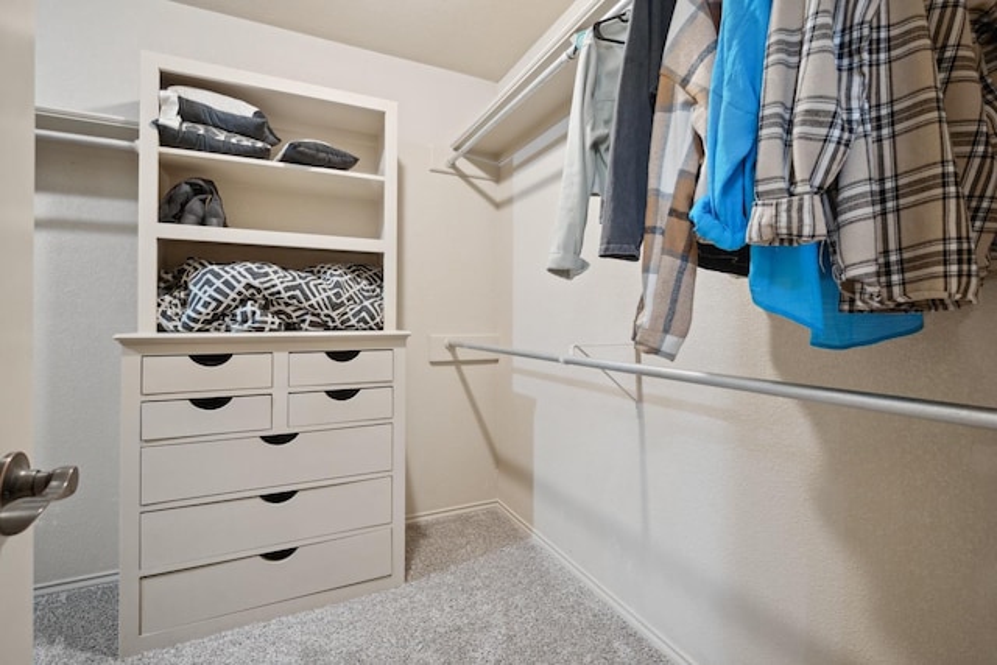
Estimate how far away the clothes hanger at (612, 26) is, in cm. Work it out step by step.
Edge pixels: (591, 28), (628, 28)
Real span ≈ 8.2 cm
Span in the image = 628 - 591 = 37 px
Focal length ≈ 430 px
Distance from the camera = focal length * real span / span in the image = 430 * 8.2 / 37 = 95.3 cm
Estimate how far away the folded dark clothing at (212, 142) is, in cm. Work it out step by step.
Edge pixels: (157, 132), (272, 148)
Real span ≈ 37.5 cm
Span in the image = sqrt((272 - 157)^2 + (148 - 132)^2) = 116 px
Distance from the camera = focal length * real span / span in the image = 430 * 37.5 / 116 = 139.0 cm
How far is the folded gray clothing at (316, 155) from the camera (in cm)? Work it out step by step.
Edge pixels: (281, 149), (359, 160)
Real span ≈ 28.0 cm
Span in the image = sqrt((359 - 281)^2 + (160 - 149)^2) = 79 px
Distance from the camera = focal length * real span / span in the image = 430 * 28.0 / 79 = 152.4 cm
